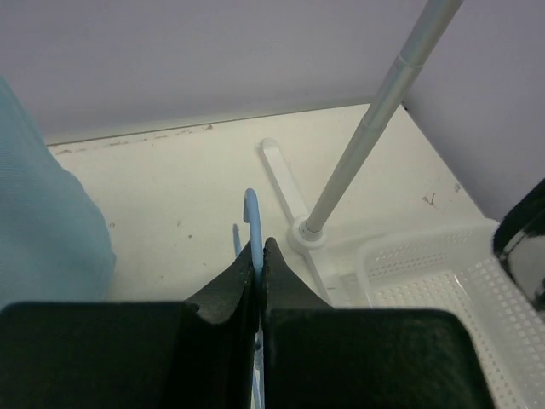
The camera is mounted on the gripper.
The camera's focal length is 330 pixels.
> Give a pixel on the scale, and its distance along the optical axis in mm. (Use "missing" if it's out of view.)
missing
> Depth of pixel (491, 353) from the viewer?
481 millimetres.
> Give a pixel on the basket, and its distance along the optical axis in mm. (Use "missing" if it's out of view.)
(443, 273), 533 millimetres
